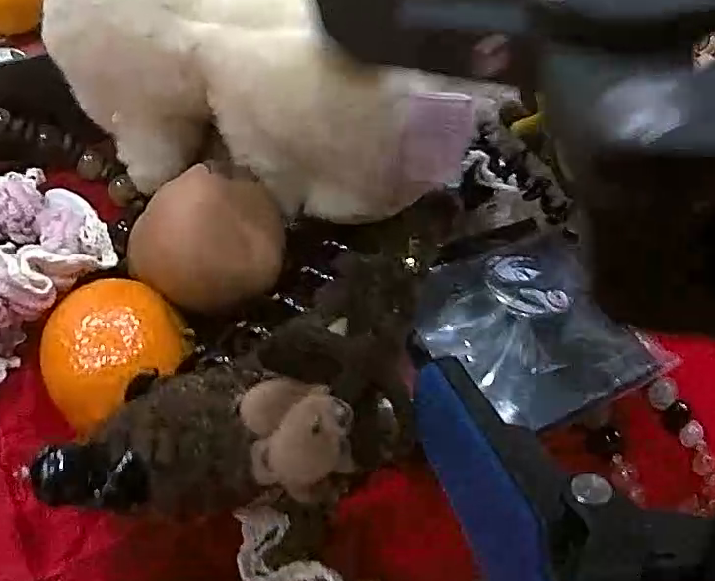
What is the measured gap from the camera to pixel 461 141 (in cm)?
12.5

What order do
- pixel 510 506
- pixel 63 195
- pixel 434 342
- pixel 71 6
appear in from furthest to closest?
pixel 434 342 → pixel 63 195 → pixel 71 6 → pixel 510 506

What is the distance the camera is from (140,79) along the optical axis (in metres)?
0.124

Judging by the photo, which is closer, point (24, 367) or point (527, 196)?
point (24, 367)

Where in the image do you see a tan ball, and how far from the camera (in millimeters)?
(209,240), 128 millimeters

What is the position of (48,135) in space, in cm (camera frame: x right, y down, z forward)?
(-9.1, -4.5, 15.9)

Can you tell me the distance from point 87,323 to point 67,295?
13 mm

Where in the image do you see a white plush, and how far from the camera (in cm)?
(209, 42), 11.9 cm

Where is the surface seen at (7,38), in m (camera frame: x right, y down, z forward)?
(-0.132, -0.096, 0.190)

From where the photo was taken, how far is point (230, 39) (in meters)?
0.117

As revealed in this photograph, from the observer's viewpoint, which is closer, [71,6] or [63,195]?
[71,6]

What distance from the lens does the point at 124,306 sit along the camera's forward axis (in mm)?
123

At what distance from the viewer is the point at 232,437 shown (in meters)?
0.100

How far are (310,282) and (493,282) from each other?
6.3 centimetres

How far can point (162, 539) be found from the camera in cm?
12.4

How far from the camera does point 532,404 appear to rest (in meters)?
0.152

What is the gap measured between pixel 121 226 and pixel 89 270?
0.032 metres

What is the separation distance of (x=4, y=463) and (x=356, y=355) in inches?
3.39

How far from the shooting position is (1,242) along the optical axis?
141 mm

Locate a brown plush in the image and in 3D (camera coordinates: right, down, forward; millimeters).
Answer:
(220,438), at (-22, 25, 99)
